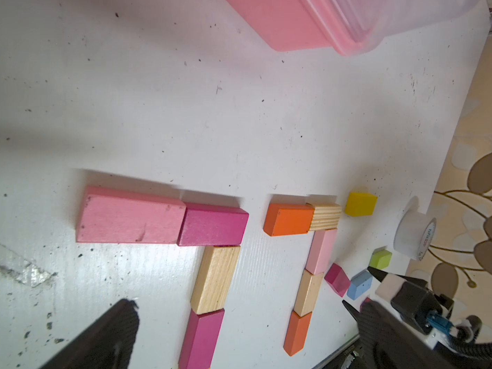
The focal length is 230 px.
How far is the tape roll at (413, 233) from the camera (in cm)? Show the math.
True size: about 8.9 cm
Edges: (406, 255), (422, 214)
Size in the image = sqrt((422 - 406)^2 + (255 - 214)^2) = 44 px
Distance from the camera = focal length * true size / size in the image = 230 * 8.9 / 44 = 46.5 cm
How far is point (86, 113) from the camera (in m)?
0.13
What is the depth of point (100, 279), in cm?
15.9
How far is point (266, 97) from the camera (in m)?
0.20
